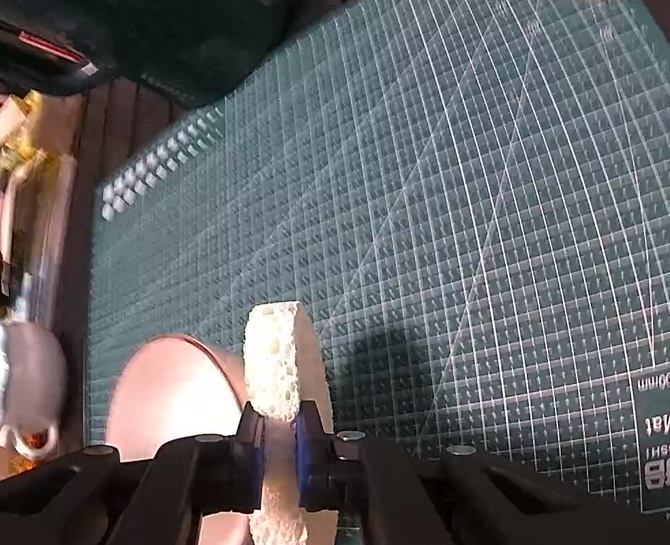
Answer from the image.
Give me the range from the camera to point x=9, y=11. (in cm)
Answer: 23.2
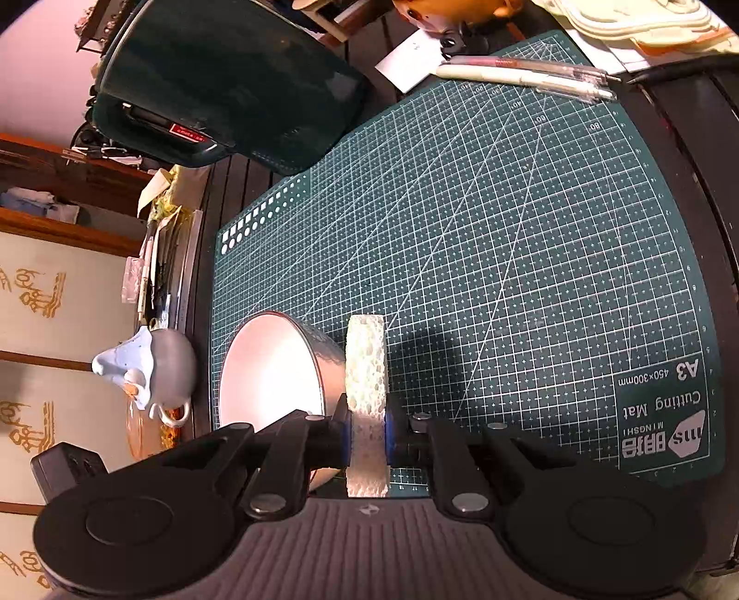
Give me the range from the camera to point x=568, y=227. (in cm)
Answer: 15.4
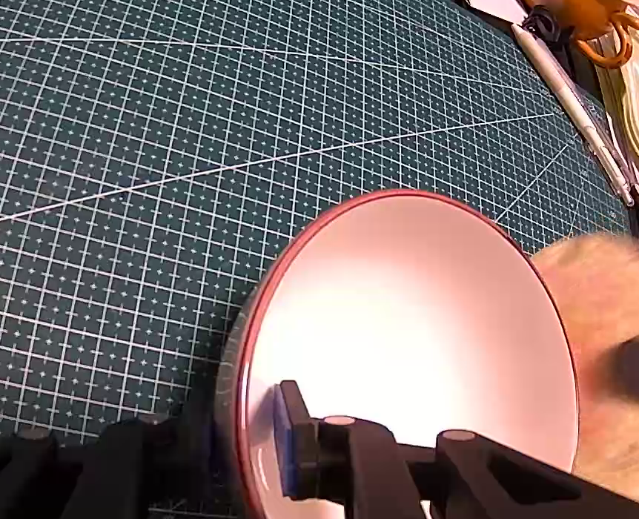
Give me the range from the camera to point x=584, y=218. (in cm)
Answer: 30.9
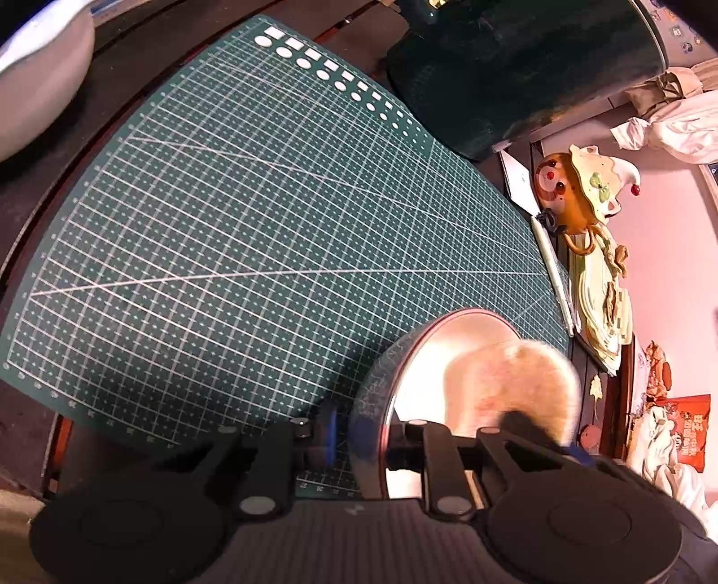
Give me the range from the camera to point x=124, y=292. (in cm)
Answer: 11.8
